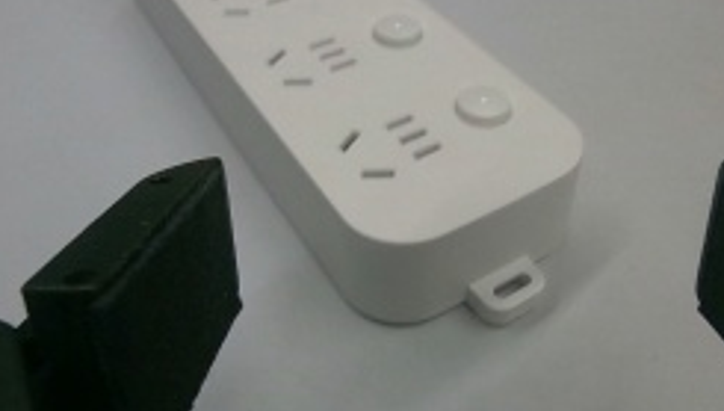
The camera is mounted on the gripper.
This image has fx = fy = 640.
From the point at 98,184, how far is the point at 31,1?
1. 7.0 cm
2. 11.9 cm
2
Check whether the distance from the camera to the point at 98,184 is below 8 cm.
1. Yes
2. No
2
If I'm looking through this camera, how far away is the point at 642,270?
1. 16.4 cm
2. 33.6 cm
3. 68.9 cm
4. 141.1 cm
1
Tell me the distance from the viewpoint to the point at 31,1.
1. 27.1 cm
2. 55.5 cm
1
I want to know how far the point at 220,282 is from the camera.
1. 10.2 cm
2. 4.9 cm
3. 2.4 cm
1
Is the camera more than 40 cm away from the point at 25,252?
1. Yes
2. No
2
